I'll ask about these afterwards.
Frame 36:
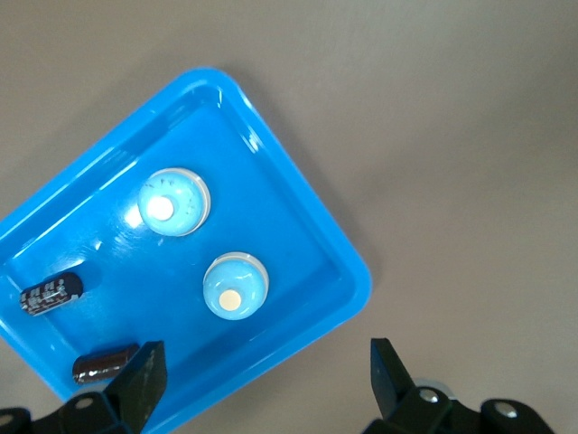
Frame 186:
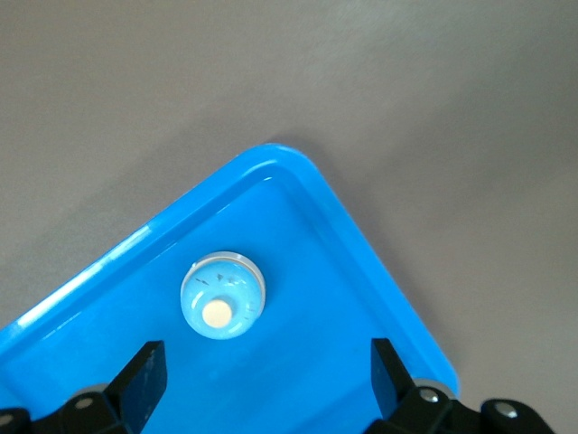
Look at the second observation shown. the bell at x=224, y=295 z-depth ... 0.239 m
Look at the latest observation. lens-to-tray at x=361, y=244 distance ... 0.247 m
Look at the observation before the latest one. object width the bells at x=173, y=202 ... 0.062 m
